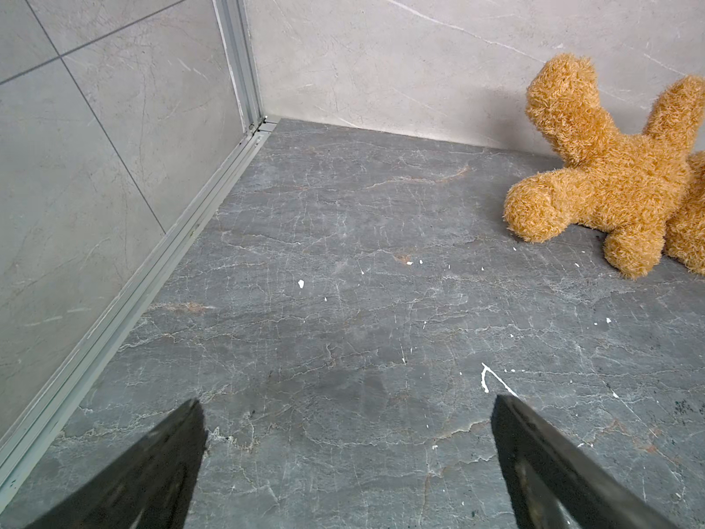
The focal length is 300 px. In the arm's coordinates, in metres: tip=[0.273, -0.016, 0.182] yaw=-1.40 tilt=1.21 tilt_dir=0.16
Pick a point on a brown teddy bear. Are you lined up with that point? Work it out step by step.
Brown teddy bear: pixel (621, 182)
Going straight down, the gripper lands at: (345, 487)
Offset right in the picture: about 0.316 m
Offset up in the picture: about 0.258 m
Picture right, in the arm's axes = (cos(yaw), sin(yaw)) = (cos(-1.40), sin(-1.40)) = (0.170, -0.985)
Picture up, in the arm's axes = (-sin(yaw), cos(yaw)) = (0.985, 0.170)
Move = offset right * picture right + offset up * picture up = 0.316 * (0.170, -0.985) + 0.258 * (0.985, 0.170) = (0.308, -0.267) m
New position = tip + move = (0.273, -0.016) + (0.308, -0.267) = (0.581, -0.283) m
Length of the move = sqrt(0.308^2 + (-0.267)^2) = 0.408 m
Lined up (within 0.02 m)? 0.408 >= 0.02, so no
